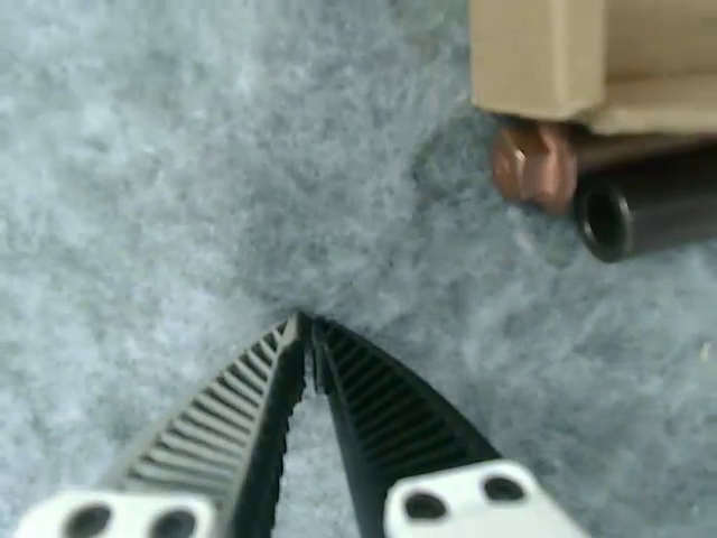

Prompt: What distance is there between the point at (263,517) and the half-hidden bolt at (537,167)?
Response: approximately 7 cm

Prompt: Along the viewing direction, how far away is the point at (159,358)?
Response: approximately 11 cm

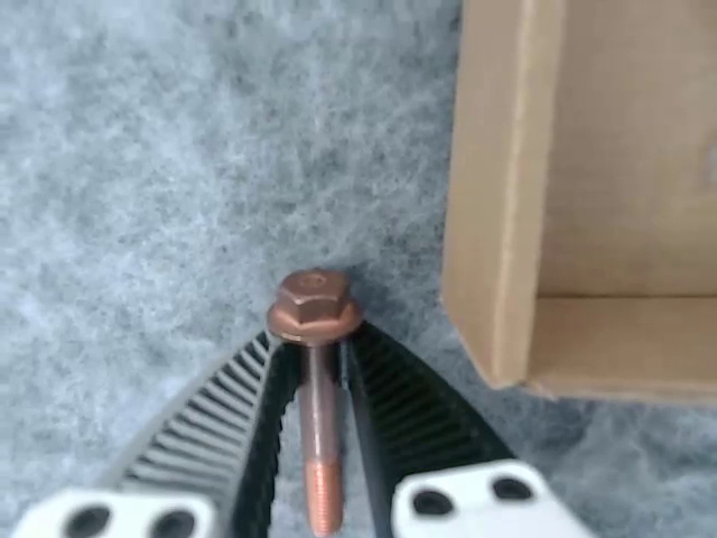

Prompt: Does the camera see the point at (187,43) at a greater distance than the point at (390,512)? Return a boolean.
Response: true

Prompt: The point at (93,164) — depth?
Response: approximately 10 cm

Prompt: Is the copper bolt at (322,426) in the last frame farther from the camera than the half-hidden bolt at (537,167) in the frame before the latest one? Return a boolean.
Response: true

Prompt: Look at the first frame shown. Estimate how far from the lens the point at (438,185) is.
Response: approximately 10 cm

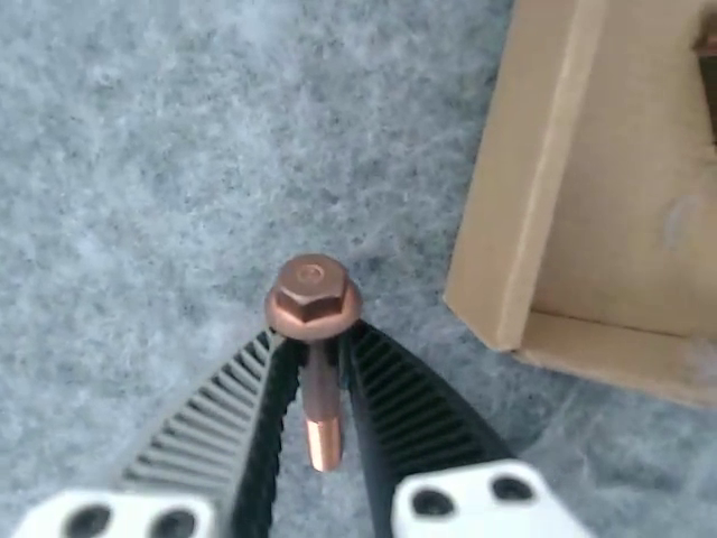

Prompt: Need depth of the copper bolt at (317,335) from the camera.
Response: approximately 10 cm

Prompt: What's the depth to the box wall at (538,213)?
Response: approximately 9 cm

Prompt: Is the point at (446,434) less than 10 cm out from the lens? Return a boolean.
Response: true

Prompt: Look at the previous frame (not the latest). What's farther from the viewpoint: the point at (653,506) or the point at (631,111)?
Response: the point at (653,506)

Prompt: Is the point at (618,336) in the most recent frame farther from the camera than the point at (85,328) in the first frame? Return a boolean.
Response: true

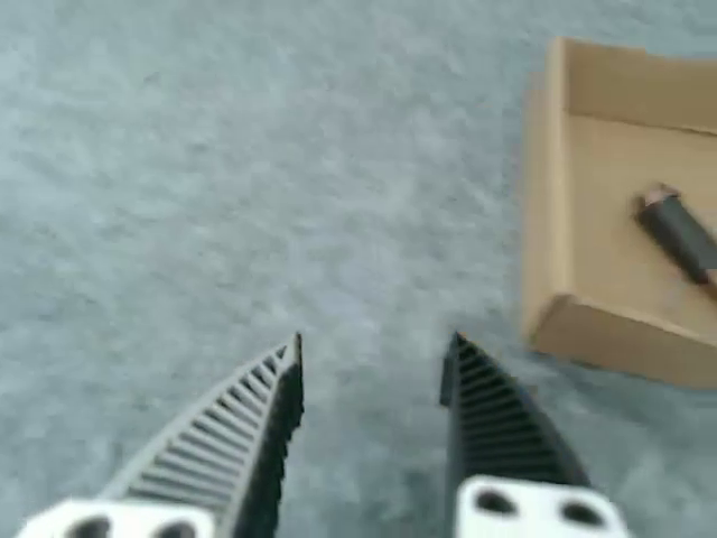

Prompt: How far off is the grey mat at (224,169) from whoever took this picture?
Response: approximately 23 cm

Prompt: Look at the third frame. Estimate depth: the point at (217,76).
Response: approximately 12 cm

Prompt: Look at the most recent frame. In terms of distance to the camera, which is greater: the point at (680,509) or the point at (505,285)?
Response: the point at (505,285)

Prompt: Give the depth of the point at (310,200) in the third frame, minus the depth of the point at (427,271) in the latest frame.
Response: -8 cm

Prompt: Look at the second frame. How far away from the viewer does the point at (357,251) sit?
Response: approximately 11 cm

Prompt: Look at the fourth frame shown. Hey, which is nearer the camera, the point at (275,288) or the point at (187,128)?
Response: the point at (275,288)

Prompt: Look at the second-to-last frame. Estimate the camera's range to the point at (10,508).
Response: approximately 14 cm

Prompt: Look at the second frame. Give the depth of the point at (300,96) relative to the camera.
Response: approximately 10 cm

